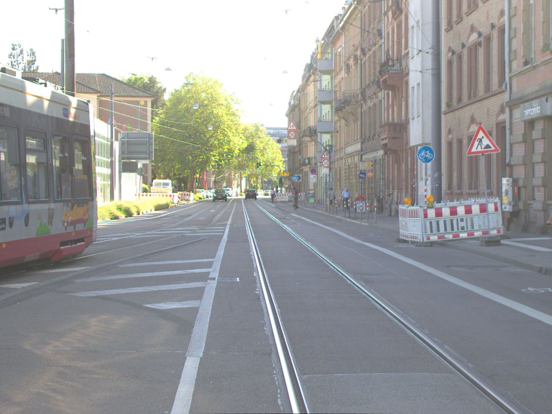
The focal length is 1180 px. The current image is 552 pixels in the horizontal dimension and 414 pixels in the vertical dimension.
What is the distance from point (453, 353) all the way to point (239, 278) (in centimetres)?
890

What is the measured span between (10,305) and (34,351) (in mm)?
4130

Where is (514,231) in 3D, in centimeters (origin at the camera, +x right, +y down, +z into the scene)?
(641, 64, 3167)

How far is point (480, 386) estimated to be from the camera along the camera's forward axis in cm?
928

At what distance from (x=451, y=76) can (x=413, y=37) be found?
14113mm

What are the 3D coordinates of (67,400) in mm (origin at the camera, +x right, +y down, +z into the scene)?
(-1486, 1367, 8430)

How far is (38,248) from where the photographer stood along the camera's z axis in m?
19.6

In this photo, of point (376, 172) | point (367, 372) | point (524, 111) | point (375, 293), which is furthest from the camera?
point (376, 172)

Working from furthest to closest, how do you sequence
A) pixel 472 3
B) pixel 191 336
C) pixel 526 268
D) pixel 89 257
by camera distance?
1. pixel 472 3
2. pixel 89 257
3. pixel 526 268
4. pixel 191 336

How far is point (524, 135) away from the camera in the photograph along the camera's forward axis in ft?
120

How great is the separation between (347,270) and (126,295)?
610 cm

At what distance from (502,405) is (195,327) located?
16.0 ft

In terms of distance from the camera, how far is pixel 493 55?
1621 inches

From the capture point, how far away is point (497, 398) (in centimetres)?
863

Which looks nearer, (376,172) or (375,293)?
(375,293)

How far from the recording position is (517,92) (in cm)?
3748

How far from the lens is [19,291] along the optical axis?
53.5 feet

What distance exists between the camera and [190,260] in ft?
78.3

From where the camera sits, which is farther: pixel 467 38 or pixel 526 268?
pixel 467 38

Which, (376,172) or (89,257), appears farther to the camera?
(376,172)

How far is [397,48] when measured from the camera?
64418 millimetres

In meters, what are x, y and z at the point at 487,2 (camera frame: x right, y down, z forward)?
(7.67, -7.35, 42.77)

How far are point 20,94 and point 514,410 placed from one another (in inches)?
486
